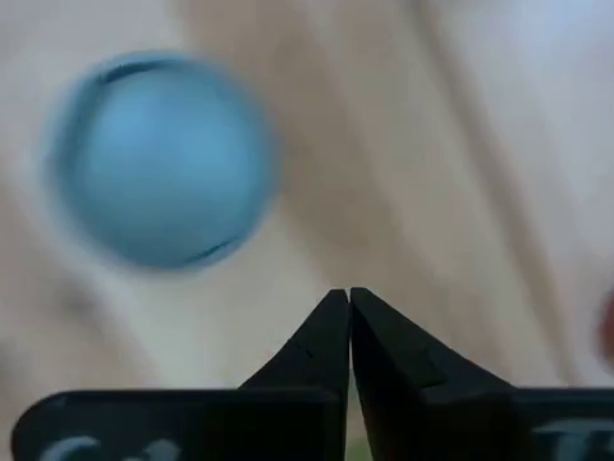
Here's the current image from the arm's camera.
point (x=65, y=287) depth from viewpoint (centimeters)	17.3
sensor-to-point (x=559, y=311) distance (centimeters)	22.1
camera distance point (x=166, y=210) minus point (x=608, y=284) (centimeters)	-4.8
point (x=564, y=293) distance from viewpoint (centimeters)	22.0
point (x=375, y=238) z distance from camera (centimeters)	19.6
